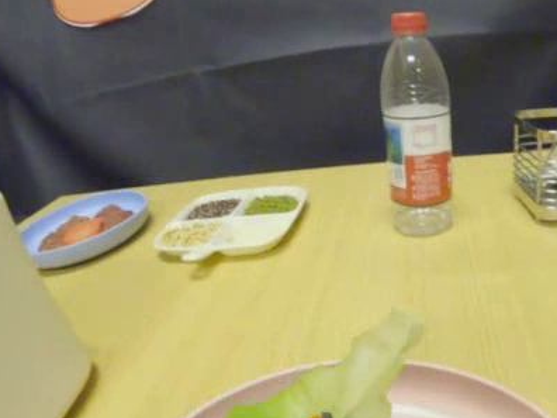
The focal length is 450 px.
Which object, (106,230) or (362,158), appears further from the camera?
(362,158)

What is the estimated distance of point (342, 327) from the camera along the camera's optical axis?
318mm

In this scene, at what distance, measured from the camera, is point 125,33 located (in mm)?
768

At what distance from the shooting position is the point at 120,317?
39.3 centimetres

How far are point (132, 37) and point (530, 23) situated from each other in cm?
71.4

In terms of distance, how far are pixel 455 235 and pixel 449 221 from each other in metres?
0.018

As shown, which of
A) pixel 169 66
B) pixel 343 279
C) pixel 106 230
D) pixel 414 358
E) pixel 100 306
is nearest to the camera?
pixel 414 358

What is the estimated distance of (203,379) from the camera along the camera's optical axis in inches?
11.43

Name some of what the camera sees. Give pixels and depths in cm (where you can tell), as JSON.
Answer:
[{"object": "white divided dish", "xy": [231, 220], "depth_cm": 52.0}, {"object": "wooden table", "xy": [515, 282], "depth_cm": 31.7}, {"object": "small blue dish", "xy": [86, 225], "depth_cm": 56.7}, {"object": "clear water bottle", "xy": [417, 125]}]

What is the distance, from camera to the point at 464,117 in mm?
715

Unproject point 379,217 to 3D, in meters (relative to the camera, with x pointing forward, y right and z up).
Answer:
(0.497, 0.112, -0.011)

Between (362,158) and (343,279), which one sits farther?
(362,158)

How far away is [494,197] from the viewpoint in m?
0.486

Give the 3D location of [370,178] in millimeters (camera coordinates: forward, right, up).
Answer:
(631, 129, 51)

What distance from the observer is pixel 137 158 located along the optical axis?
0.855 m

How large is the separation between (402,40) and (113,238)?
1.333 feet

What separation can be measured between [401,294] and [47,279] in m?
0.423

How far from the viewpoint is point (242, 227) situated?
497mm
